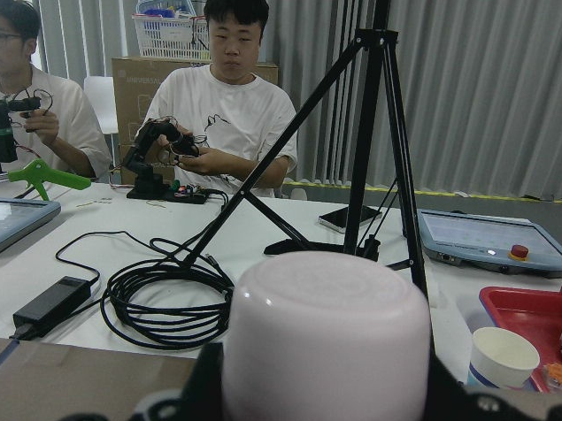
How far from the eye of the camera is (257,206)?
2.259 ft

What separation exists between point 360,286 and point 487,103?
3476mm

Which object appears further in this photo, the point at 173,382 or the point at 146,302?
the point at 146,302

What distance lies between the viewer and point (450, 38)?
296.5 cm

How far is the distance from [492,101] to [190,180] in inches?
104.84

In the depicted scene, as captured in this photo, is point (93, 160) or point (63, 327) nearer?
point (63, 327)

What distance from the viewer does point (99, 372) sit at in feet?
1.373

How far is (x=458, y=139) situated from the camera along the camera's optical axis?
127.42 inches

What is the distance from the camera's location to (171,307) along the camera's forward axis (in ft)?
2.114

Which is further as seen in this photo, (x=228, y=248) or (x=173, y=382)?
(x=228, y=248)

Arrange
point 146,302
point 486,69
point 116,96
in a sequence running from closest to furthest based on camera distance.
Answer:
point 146,302 → point 116,96 → point 486,69

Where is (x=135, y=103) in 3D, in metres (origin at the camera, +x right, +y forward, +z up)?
(-0.837, 2.380, 0.616)

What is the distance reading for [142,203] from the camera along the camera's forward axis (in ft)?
3.334

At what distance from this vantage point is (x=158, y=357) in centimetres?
44.2

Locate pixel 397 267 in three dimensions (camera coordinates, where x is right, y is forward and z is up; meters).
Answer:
(0.149, 0.526, -0.073)

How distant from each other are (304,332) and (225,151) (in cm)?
135.3

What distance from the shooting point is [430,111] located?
3.170 m

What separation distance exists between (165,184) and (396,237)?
0.607 metres

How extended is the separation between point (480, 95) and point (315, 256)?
343.3 centimetres

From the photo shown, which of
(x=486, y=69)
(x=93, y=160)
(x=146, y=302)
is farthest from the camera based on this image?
(x=486, y=69)

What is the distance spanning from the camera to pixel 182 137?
4.023ft

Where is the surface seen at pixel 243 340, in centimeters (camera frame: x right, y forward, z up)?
(-1.0, 10.7, -3.4)

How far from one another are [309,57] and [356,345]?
10.476 ft
